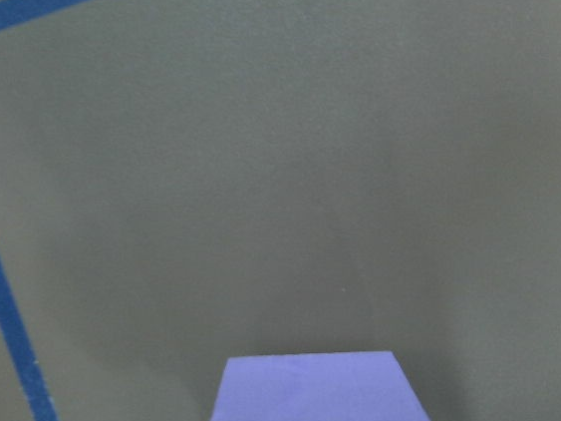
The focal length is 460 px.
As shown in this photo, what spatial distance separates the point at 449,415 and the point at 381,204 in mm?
88

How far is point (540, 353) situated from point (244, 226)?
0.403ft

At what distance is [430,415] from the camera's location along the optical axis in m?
0.180

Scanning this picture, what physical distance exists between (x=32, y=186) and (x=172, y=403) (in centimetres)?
10.1

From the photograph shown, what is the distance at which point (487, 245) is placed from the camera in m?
0.172

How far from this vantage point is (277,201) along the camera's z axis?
0.566ft

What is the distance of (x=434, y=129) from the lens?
16.8cm

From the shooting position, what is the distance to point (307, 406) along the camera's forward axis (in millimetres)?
125

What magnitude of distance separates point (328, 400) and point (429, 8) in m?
0.135

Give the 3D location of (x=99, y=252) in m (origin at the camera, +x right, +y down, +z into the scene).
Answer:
(-0.070, 0.016, 0.177)

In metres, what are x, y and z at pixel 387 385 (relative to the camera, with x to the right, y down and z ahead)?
(0.031, 0.051, 0.135)

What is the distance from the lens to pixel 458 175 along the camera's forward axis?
0.169 m

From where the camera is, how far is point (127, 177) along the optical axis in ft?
0.570

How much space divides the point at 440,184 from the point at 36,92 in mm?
155

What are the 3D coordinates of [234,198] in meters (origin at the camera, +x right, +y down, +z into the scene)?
(-0.017, -0.005, 0.173)

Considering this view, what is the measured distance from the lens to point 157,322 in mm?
179

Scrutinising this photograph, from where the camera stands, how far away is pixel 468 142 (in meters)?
0.168
